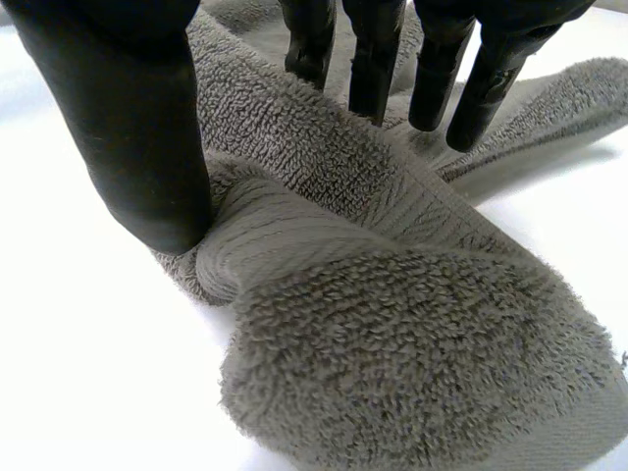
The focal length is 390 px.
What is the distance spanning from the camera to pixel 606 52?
43.2cm

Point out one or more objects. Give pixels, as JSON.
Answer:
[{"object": "towel", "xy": [392, 325]}]

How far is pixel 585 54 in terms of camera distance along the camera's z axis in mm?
425
